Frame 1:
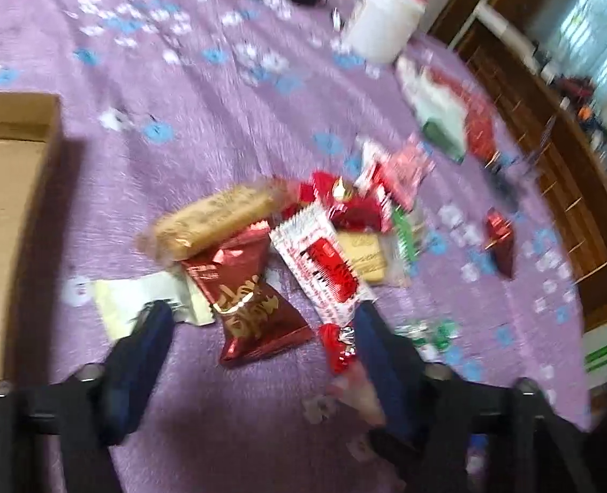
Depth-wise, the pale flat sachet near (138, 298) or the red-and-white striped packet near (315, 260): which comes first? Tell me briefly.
Closer: the pale flat sachet
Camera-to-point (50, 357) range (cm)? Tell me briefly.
Its depth is about 12.0 cm.
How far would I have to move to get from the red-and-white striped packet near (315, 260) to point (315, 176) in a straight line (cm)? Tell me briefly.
5.6 cm
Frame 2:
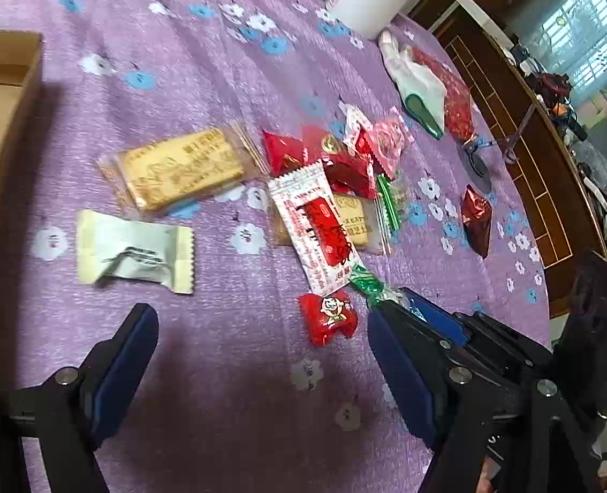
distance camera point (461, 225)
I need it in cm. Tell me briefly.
It's about 31.0 cm away.
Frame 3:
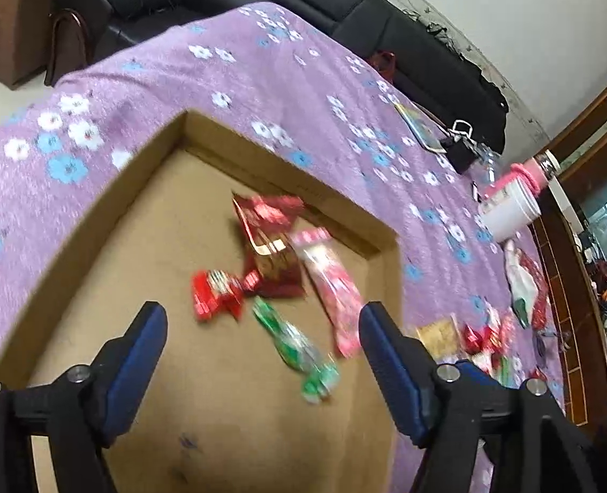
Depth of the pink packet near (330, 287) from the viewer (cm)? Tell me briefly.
The pink packet near (330, 287) sits about 22.8 cm away.
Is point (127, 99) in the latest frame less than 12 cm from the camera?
No
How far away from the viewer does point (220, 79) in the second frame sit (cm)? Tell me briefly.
20.6 cm, roughly.
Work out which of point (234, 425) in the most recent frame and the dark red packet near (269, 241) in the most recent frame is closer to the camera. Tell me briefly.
Point (234, 425) in the most recent frame is in front.
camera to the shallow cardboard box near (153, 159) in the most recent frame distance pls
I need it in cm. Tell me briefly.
Approximately 19.4 cm.
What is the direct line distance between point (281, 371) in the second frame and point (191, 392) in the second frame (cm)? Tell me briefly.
Somewhere around 4.7 cm.
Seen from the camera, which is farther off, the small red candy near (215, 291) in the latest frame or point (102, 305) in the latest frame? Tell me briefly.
The small red candy near (215, 291) in the latest frame, by depth.
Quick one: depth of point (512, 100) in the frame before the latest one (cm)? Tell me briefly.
The depth is 85.8 cm.
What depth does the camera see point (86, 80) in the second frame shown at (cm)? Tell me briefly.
Its depth is about 15.1 cm.
